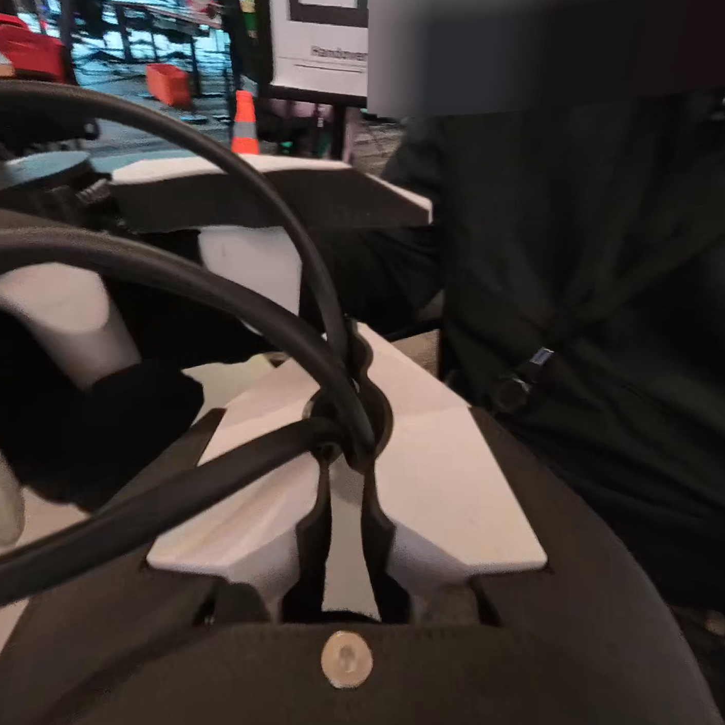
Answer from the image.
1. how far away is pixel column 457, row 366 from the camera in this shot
approximately 15.9 inches
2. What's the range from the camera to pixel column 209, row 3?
approximately 147.3 inches
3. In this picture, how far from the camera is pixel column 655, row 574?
approximately 12.4 inches
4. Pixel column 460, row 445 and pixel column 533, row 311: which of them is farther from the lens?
pixel column 533, row 311
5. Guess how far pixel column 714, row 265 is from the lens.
approximately 9.5 inches
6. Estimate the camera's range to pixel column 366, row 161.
approximately 137.3 inches
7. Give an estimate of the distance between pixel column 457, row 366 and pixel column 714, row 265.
approximately 8.0 inches
